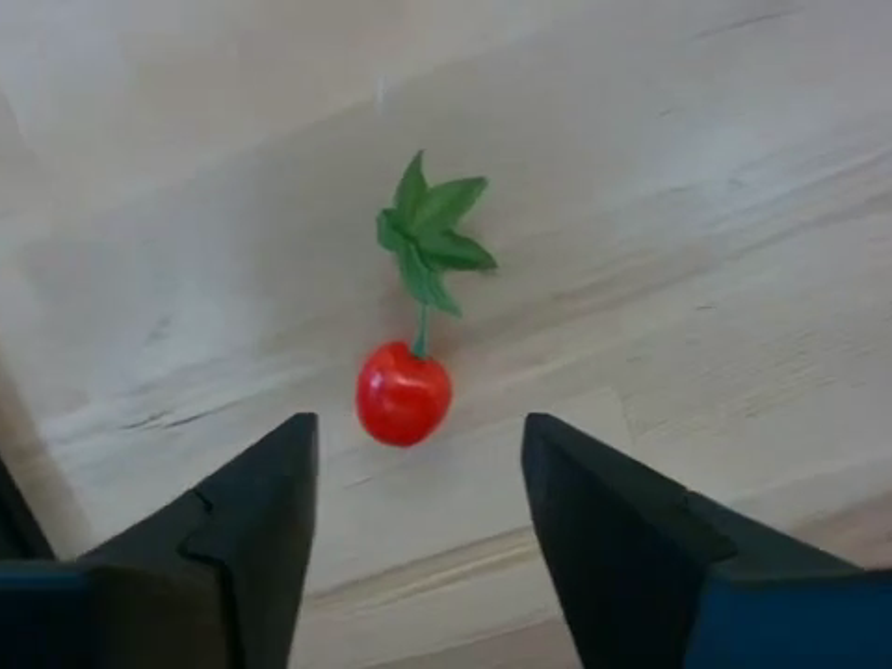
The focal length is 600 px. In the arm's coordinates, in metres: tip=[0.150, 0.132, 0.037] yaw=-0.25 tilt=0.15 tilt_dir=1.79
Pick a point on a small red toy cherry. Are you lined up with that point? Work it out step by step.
Small red toy cherry: pixel (402, 394)
Where the gripper would land: (431, 383)
Gap right in the picture ≈ -0.008 m
Gap up in the picture ≈ -0.002 m
Picture right, in the arm's axes = (cos(yaw), sin(yaw)) = (cos(-0.25), sin(-0.25)) = (0.969, -0.247)
Picture up, in the arm's axes = (-sin(yaw), cos(yaw)) = (0.247, 0.969)
Move = gap right · picture right + gap up · picture up = -0.008 · (0.969, -0.247) + (-0.002) · (0.247, 0.969) = (-0.008, 0.000) m
Target = tip + move = (0.150, 0.132) + (-0.008, 0.000) = (0.142, 0.132) m
Distance to move = √((-0.008)² + 0.000²) = 0.008 m
Lined up (within 0.02 m)? 0.008 < 0.02, so yes
